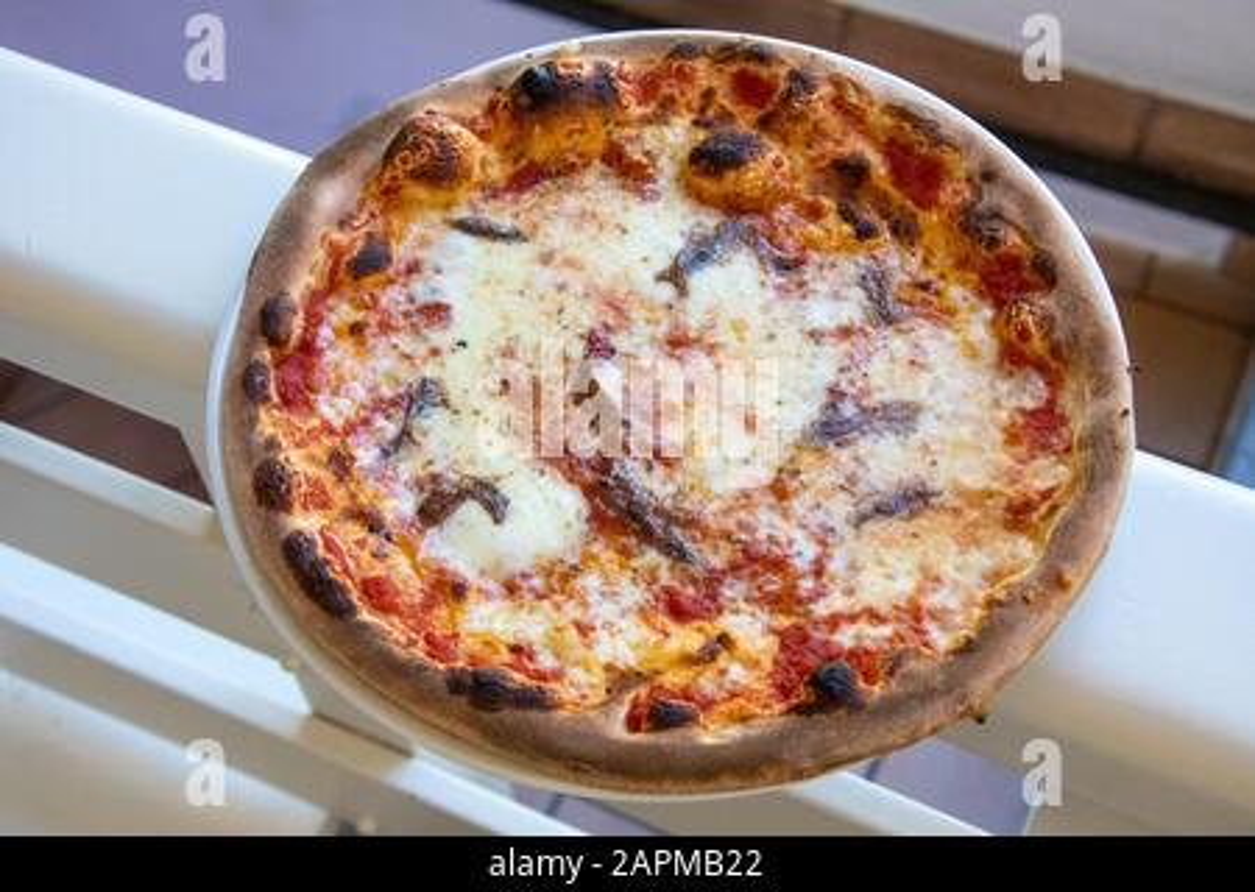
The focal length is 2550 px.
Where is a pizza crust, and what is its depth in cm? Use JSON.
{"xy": [695, 745], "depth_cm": 81.9}
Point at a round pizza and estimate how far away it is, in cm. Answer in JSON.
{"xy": [673, 411], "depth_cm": 89.7}
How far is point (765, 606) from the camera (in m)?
0.869
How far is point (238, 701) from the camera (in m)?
1.122
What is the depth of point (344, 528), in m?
0.872
